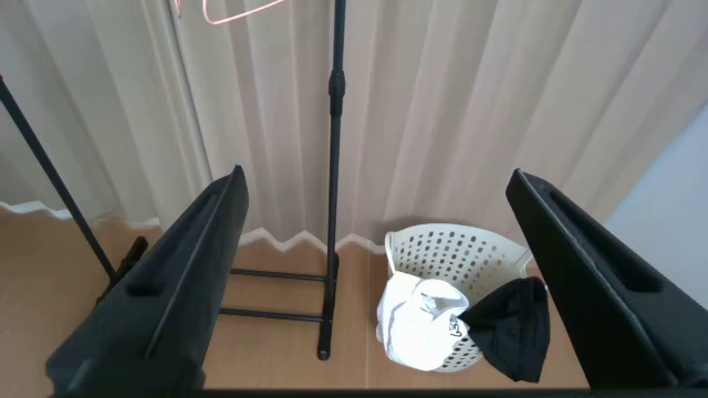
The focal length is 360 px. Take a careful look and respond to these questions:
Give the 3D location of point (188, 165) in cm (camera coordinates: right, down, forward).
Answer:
(-53.1, -11.4, 114.6)

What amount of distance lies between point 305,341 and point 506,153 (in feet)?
2.849

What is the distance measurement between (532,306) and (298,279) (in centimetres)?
78.3

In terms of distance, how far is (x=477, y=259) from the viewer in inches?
46.56

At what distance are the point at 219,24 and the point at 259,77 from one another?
154 mm

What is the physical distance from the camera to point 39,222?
1.425m

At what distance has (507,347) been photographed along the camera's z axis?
841mm

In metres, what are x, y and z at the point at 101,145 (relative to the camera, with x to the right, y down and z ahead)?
(-0.808, -0.177, 1.129)

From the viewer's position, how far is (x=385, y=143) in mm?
1118

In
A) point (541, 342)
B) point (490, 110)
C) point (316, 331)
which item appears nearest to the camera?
point (541, 342)

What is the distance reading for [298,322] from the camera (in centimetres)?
119.5

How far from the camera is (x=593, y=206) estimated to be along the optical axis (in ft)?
4.090

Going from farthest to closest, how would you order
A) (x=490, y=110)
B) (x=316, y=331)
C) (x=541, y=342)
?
(x=316, y=331) → (x=490, y=110) → (x=541, y=342)

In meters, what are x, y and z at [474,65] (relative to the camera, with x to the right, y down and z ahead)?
(0.309, -0.347, 0.918)

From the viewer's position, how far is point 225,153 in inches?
44.42

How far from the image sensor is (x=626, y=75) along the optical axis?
0.921 metres

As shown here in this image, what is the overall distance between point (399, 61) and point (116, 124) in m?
0.871

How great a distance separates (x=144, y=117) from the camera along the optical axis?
41.51 inches

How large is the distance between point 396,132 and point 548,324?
2.107 feet

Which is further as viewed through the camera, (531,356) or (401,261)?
(401,261)

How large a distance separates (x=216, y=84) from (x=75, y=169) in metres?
0.677

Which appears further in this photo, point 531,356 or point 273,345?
point 273,345

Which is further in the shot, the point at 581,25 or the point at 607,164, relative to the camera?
the point at 607,164
